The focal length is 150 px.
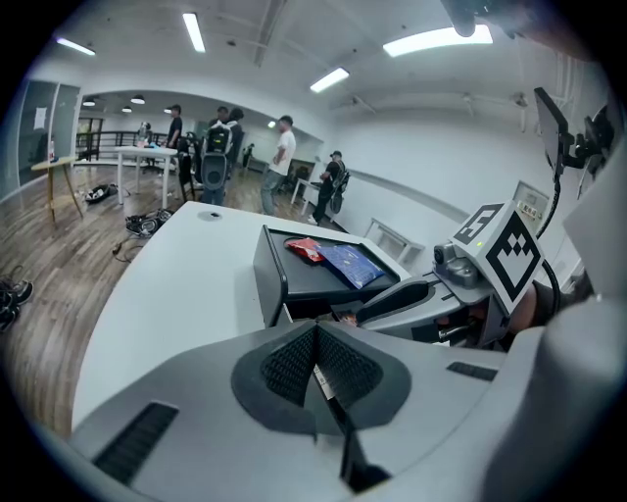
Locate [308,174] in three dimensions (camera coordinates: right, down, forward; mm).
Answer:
(-230, -2425, 4520)

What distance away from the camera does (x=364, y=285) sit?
0.675 feet

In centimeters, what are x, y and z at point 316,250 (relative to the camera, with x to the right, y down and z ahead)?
(0.3, 0.3, 22.9)

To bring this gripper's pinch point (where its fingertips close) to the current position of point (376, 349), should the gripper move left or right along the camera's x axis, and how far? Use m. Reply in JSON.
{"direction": "right", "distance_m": 0.022}

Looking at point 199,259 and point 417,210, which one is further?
point 417,210

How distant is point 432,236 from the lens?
1.858m

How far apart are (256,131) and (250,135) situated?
0.223 m

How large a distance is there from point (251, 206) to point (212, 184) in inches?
40.21

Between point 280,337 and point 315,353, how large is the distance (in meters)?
0.040

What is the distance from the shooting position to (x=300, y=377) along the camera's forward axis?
78mm

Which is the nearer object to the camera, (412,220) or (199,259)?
(199,259)

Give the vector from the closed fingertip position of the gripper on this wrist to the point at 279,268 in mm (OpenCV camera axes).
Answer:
(-45, -33, 41)

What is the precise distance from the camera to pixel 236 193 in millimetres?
2961

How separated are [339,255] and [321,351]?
0.170m

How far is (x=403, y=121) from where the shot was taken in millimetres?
2103

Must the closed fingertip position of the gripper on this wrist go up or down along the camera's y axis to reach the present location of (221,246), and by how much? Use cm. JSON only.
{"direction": "up", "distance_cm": 5.7}

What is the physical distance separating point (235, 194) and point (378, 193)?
2981mm

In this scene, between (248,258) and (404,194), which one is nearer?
(248,258)

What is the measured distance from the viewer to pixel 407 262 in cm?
214.5

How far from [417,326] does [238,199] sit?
128.75 inches

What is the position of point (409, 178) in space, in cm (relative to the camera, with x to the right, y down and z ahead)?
(159.6, -118.7, 214.7)

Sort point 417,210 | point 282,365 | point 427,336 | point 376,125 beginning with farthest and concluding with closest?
point 376,125
point 417,210
point 427,336
point 282,365

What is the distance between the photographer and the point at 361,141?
296.6 cm

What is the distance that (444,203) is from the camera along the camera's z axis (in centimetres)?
171.1

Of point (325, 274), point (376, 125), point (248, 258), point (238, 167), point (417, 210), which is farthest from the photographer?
point (238, 167)

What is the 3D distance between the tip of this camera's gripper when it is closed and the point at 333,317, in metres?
0.106

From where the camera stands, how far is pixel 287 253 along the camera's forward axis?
205 mm
